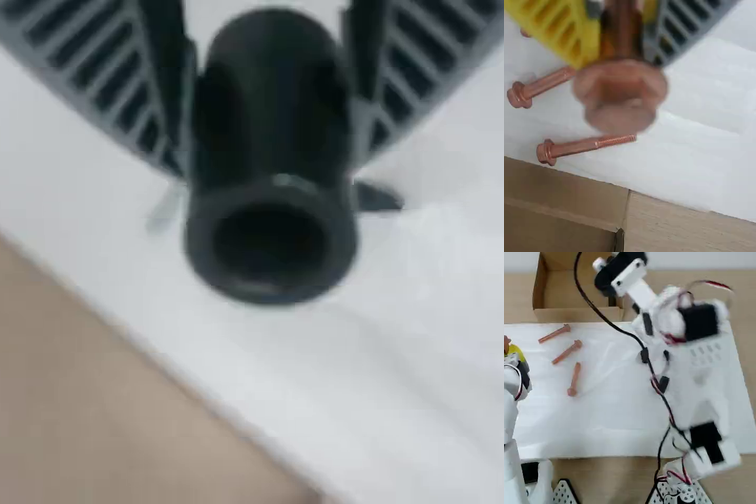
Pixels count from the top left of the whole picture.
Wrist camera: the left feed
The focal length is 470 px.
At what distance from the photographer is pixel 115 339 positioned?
1.011 feet

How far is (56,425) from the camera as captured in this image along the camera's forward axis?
0.30 meters

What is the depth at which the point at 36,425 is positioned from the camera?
295mm

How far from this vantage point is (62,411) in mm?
299

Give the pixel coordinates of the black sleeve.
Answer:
[271,219]
